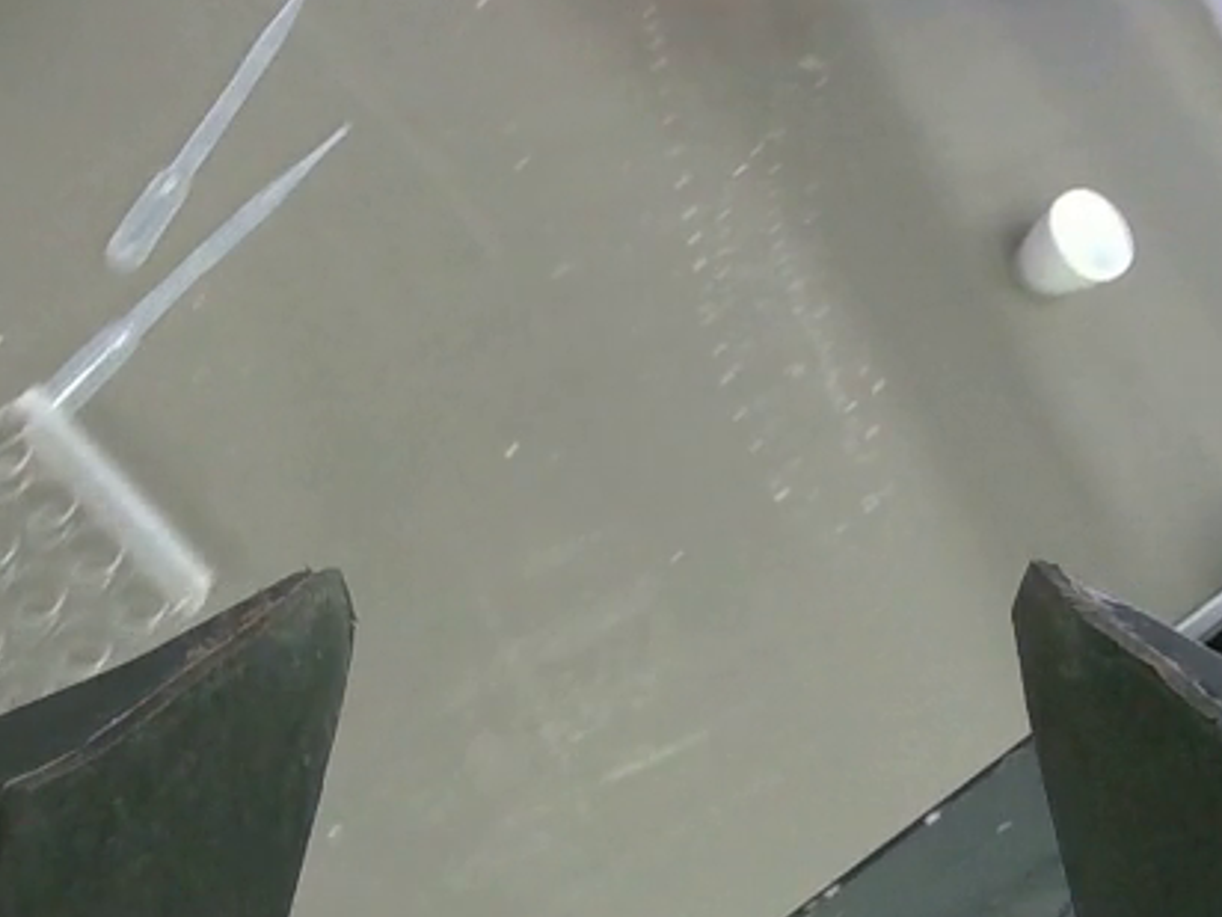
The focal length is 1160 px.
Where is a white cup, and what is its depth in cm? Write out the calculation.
Location: (1081, 244)
Edge pixels: (1037, 290), (1116, 210)
Size in pixels = √((1116 − 1037)² + (290 − 210)²) = 112 px
Real size ≈ 5.3 cm
Depth = focal length × real size ÷ size in pixels = 1160 × 5.3 ÷ 112 = 54.9 cm
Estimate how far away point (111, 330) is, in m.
0.375
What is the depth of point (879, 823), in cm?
43.4
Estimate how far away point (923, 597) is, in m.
0.477
